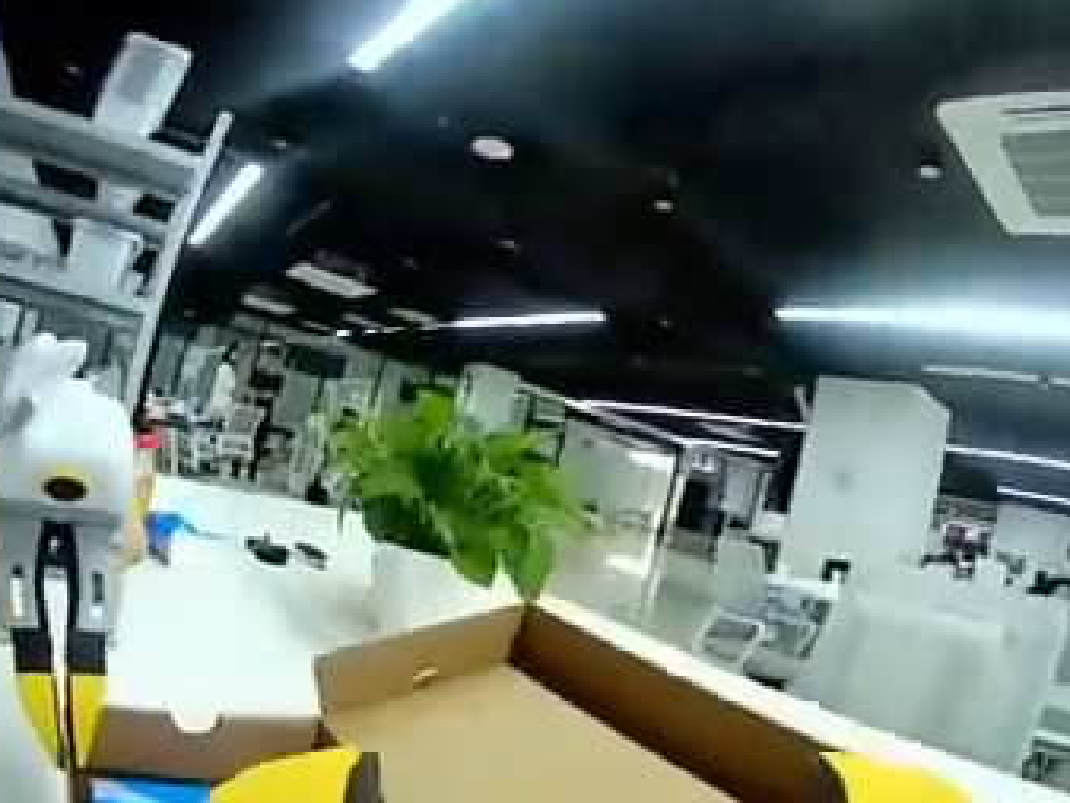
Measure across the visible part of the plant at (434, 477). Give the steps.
Actual size ≈ 33.5 cm
Endpoints: (335, 432), (560, 536)
Size in the image = √((560 - 335)² + (536 - 432)²) = 248 px
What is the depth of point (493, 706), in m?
0.382
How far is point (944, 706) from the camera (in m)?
0.951
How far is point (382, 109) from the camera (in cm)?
301.7
